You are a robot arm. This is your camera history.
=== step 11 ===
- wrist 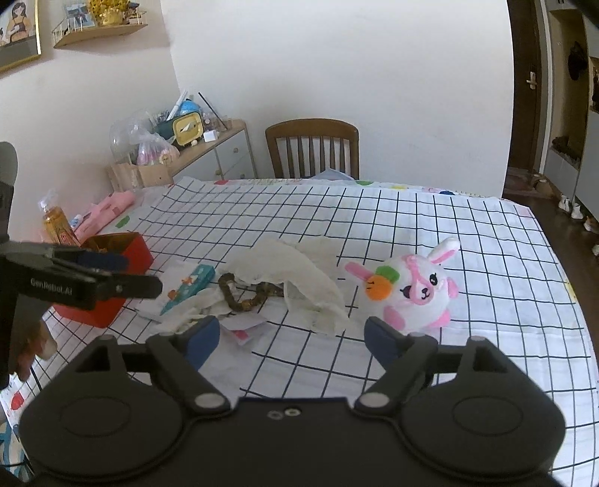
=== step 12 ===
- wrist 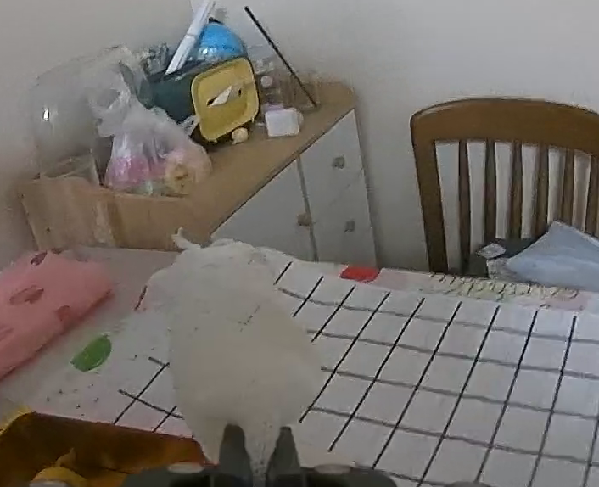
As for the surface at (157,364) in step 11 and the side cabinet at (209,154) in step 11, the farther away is the side cabinet at (209,154) in step 11.
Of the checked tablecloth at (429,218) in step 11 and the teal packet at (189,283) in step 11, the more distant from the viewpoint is the checked tablecloth.
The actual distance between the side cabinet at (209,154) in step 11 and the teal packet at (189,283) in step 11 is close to 79.7 centimetres.
